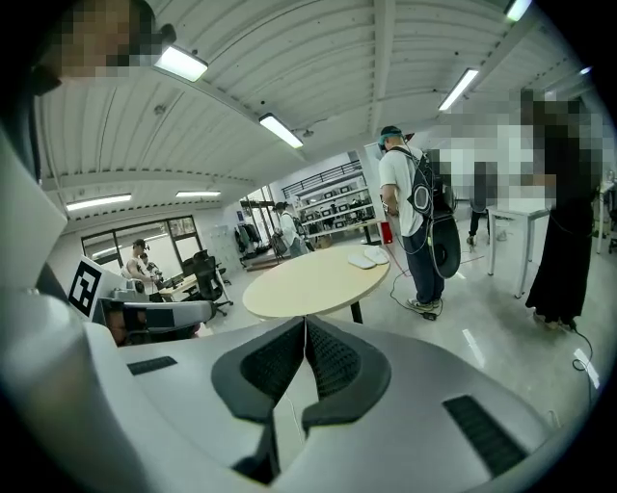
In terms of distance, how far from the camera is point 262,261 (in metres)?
5.14

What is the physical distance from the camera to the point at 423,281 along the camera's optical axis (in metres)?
1.02

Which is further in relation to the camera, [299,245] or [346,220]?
[346,220]

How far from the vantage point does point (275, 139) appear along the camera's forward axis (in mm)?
2365

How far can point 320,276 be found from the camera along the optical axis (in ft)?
2.83

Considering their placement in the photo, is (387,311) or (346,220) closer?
(387,311)

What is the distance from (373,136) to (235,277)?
19.384 ft

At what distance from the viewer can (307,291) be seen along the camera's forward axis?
2.401ft

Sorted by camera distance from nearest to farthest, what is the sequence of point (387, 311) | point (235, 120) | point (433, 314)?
point (433, 314), point (387, 311), point (235, 120)

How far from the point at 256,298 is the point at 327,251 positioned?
0.79 metres

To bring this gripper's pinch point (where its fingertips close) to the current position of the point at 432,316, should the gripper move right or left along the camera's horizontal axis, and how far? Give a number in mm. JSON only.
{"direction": "right", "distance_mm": 1149}

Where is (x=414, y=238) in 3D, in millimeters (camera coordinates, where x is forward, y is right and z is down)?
(968, 853, -51)

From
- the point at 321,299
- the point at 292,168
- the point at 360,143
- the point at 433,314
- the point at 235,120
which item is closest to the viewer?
the point at 321,299

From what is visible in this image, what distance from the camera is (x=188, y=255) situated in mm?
4166

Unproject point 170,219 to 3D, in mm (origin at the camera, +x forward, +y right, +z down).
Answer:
(3716, -4312, -839)

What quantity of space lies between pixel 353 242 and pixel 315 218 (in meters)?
1.25

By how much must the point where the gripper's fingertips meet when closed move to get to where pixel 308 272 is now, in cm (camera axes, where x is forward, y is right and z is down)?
(88.5, 3.8, 14.1)

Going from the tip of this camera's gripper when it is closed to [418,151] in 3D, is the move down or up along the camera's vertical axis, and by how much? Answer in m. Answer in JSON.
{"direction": "up", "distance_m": 0.760}

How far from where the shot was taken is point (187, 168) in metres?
2.41

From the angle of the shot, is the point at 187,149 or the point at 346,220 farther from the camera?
the point at 346,220

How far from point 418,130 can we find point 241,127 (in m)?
4.48

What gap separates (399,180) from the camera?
899 mm

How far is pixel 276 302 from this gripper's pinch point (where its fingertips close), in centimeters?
65.3

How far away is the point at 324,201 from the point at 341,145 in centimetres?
174.7

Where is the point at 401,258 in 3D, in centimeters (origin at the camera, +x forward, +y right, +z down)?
(233.4, 176.6, 24.7)

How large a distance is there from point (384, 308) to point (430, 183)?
4.130ft

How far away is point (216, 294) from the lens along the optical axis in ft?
7.33
